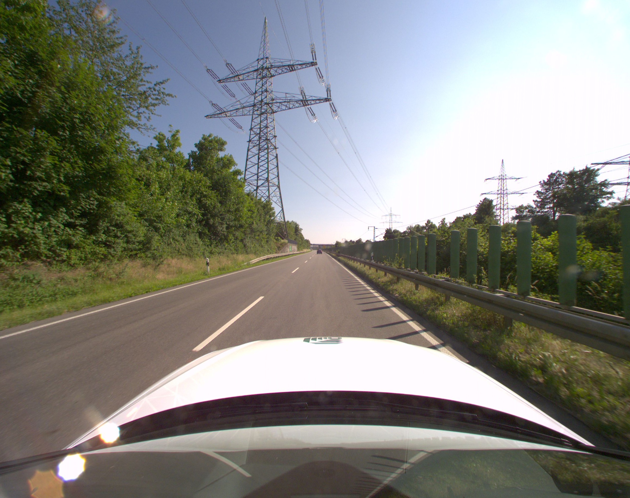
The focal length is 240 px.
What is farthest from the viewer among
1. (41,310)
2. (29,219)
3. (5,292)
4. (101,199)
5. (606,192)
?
(606,192)

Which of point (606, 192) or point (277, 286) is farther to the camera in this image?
point (606, 192)

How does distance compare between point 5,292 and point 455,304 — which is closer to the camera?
point 455,304

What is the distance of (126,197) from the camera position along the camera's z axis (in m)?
12.2

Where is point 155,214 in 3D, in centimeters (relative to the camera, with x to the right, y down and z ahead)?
(-1013, -200, 1457)

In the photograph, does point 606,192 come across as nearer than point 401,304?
No

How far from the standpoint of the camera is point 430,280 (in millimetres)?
6228

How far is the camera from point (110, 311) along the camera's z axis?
600 cm

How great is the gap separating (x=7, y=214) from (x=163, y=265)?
22.0 feet

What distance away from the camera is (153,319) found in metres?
5.22

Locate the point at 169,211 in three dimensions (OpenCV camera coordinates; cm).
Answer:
(-1025, -244, 1612)

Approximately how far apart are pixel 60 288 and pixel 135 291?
81.7 inches

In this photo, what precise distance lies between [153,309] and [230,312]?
7.06ft

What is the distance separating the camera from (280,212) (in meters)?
65.4

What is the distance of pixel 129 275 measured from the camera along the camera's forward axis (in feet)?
35.7

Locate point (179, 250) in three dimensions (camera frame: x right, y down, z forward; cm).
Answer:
(-1014, 23, 1702)

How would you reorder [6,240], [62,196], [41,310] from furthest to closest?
[62,196]
[6,240]
[41,310]

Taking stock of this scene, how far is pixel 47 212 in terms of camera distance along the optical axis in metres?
8.87

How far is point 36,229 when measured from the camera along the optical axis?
8708mm

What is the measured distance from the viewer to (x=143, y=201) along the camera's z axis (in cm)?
1386

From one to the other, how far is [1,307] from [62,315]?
2.25 meters

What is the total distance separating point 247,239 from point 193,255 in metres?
14.3

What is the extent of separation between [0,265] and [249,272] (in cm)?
982
